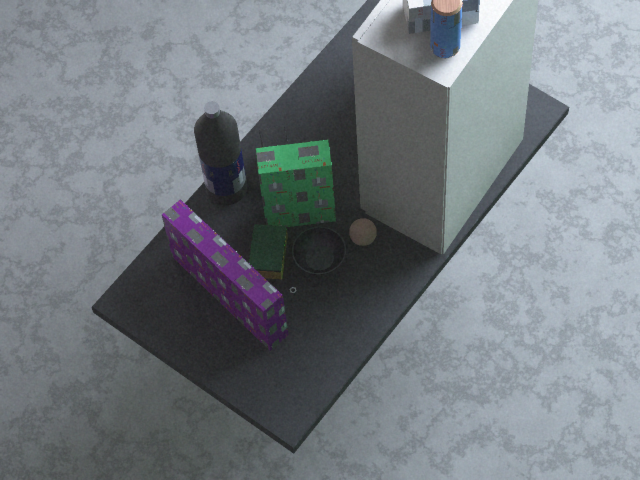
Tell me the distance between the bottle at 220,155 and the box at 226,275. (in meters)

0.26 meters

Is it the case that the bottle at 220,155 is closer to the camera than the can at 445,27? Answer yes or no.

No

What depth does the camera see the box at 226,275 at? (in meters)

3.32 meters

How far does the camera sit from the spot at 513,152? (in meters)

3.63 meters

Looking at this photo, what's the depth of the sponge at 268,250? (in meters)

3.50 meters

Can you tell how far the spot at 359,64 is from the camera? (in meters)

3.09 meters

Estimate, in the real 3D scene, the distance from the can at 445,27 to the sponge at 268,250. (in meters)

0.77 meters

